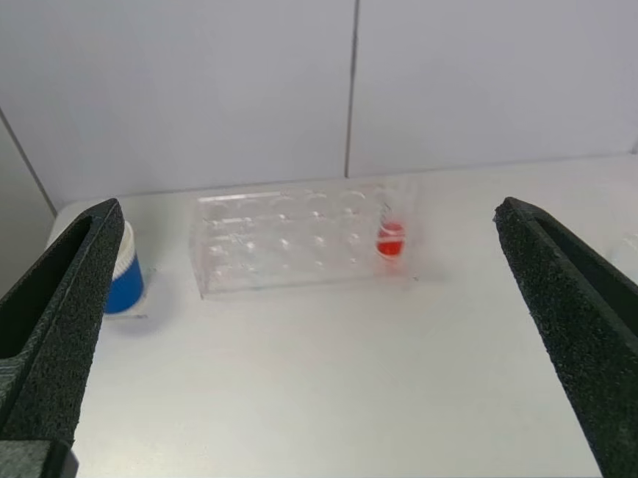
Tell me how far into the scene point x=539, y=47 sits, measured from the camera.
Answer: About 54.4 cm
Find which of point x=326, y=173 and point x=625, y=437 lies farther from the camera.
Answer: Point x=326, y=173
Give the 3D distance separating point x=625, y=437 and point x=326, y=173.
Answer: About 56.7 cm
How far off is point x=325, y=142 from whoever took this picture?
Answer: About 59.8 cm
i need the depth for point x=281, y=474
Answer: About 40.2 cm
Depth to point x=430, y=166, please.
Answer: About 65.3 cm
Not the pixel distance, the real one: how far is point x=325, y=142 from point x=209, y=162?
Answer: About 15.2 cm
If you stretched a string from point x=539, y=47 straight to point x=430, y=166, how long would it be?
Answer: About 18.5 cm
